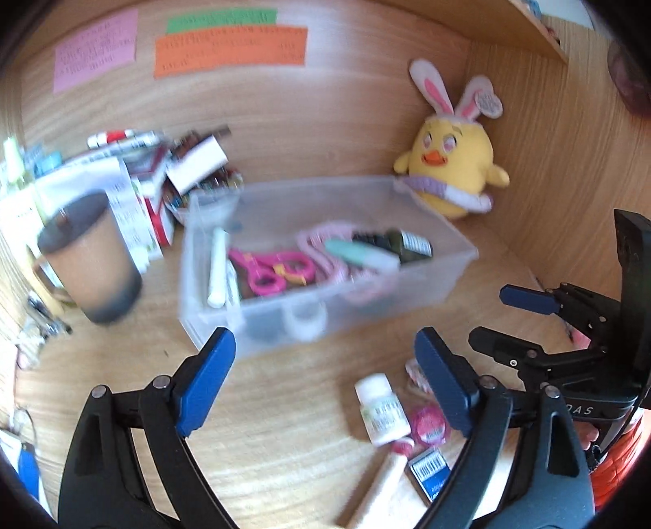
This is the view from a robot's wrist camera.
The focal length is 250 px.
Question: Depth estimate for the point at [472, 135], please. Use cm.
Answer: about 30.0 cm

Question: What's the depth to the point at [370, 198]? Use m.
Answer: about 0.322 m

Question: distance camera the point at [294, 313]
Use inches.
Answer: about 6.5 in

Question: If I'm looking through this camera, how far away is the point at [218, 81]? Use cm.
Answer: about 24.5 cm

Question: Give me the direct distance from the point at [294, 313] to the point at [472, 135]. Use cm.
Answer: about 36.2 cm

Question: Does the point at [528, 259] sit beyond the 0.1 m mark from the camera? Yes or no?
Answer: yes

